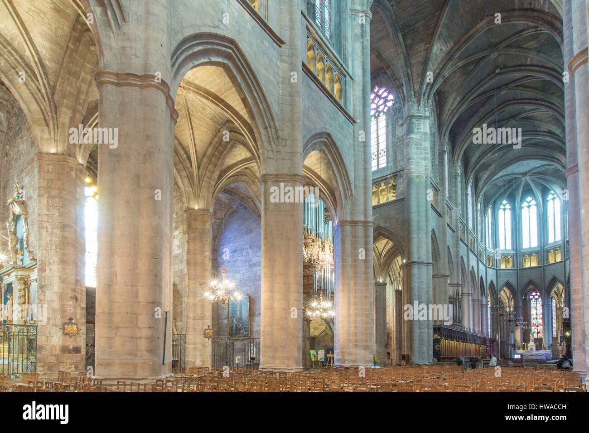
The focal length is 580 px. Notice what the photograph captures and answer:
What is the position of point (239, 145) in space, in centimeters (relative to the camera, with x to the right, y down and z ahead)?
(-231, -301, 2455)

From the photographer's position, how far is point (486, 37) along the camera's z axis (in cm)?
3506

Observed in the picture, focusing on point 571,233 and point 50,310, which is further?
point 571,233

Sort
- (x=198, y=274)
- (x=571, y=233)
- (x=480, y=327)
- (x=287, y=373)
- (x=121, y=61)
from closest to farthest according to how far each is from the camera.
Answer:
(x=121, y=61)
(x=287, y=373)
(x=571, y=233)
(x=198, y=274)
(x=480, y=327)

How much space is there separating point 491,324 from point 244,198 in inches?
1422

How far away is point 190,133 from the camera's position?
23.5m

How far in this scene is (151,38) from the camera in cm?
1212

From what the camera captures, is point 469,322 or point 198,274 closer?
point 198,274

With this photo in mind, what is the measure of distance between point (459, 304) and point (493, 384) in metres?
29.2

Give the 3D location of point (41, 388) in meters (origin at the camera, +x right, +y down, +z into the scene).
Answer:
(-4.32, 2.94, 9.89)

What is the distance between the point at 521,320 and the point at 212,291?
37.5 metres

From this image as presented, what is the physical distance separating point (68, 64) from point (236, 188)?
17.1 metres

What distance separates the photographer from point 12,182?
2108 cm

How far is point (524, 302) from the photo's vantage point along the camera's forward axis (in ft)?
196

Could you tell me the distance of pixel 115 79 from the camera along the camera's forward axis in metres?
11.8

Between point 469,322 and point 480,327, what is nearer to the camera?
point 469,322

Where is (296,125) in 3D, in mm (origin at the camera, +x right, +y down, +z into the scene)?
(80, -2902, 18500)

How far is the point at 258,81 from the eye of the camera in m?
17.4

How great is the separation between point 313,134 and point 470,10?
17238mm

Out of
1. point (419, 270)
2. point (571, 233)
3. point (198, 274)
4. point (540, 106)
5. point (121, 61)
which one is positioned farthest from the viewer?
point (540, 106)

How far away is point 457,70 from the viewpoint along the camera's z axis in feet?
122

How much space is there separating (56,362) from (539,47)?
32467 mm

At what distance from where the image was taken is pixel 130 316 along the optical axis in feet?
36.3
